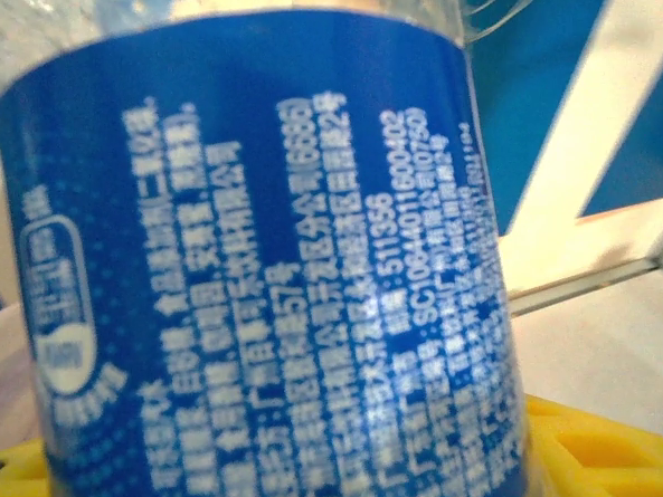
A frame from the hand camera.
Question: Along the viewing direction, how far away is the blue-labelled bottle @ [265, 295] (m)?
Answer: Approximately 0.049 meters.

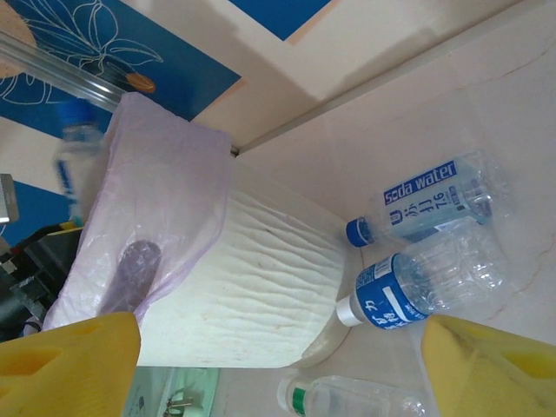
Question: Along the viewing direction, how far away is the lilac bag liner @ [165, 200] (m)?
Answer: Approximately 0.242 meters.

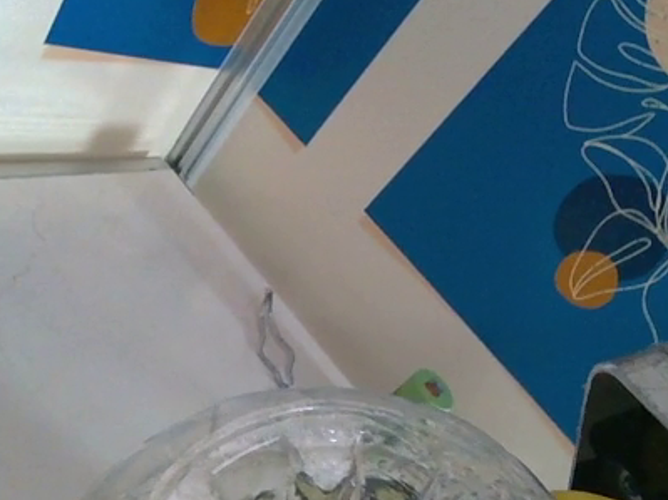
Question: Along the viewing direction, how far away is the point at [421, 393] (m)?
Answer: Approximately 0.629 meters.

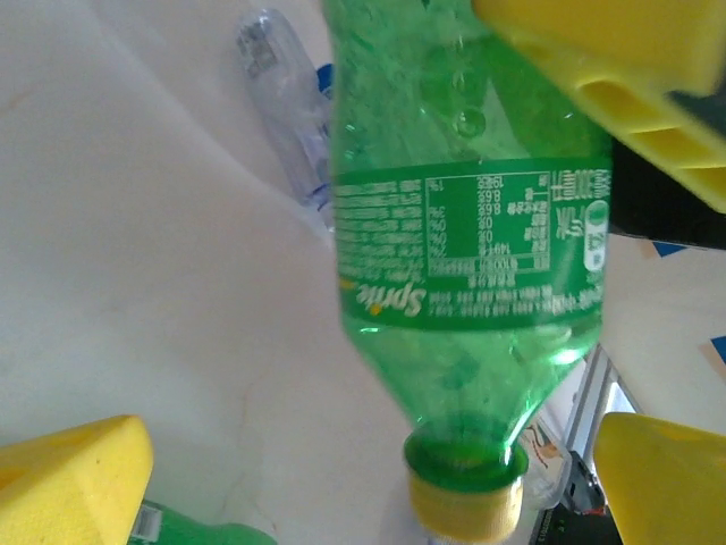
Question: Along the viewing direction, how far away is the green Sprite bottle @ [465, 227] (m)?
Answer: Approximately 0.080 meters.

